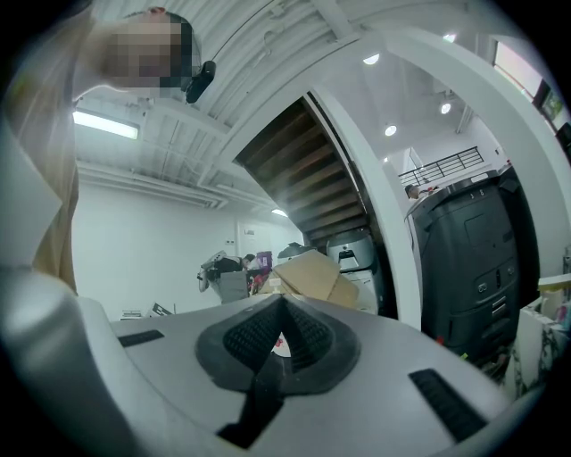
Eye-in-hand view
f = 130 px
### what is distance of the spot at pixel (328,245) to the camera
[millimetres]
about 1624 millimetres

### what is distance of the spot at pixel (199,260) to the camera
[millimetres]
about 2442 millimetres

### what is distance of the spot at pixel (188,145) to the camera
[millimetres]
about 1620 millimetres

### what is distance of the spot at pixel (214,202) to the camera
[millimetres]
about 2672 millimetres

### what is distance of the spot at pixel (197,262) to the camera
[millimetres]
about 2402 millimetres

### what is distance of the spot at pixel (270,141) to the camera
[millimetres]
about 1657 millimetres

